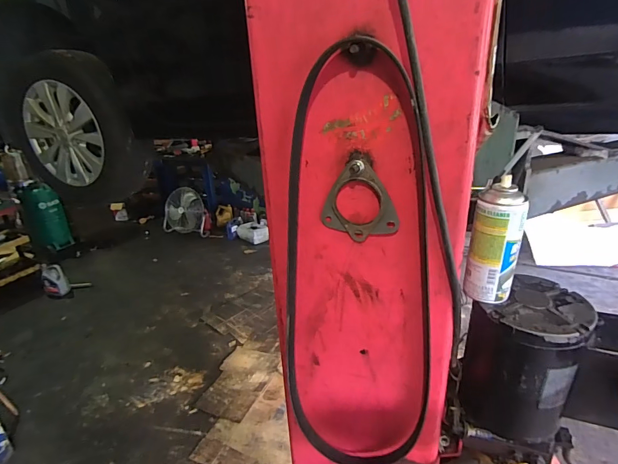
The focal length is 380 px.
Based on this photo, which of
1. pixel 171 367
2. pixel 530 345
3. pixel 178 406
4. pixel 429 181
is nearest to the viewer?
pixel 429 181

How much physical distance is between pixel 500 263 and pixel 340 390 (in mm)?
344

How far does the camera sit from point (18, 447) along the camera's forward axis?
211.5 cm

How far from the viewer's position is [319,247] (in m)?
0.56

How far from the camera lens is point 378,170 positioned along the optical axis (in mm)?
486

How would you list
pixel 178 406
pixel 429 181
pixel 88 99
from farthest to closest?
pixel 178 406, pixel 88 99, pixel 429 181

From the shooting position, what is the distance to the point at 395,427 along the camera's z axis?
65.1 centimetres

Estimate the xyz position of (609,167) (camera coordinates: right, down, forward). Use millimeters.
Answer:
(649, -138, 831)

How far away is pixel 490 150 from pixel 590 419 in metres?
0.43

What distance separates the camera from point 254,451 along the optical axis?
191.9cm

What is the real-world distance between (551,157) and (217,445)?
6.586 feet

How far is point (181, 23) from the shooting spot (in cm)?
158.6

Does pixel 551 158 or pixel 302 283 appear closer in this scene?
pixel 302 283

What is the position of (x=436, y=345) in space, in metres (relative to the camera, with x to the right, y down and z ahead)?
(0.186, 0.167, 0.549)

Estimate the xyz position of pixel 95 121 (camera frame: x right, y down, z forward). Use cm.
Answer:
(-88.4, -45.6, 155.0)

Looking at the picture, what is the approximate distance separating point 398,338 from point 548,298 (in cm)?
23.2

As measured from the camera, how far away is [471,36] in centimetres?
40.3

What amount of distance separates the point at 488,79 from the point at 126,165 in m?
1.58

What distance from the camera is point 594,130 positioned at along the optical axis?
45.23 inches

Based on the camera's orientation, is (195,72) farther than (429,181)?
Yes

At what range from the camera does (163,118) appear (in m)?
1.62

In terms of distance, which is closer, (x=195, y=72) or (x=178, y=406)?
(x=195, y=72)

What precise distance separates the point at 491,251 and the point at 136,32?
4.982 ft
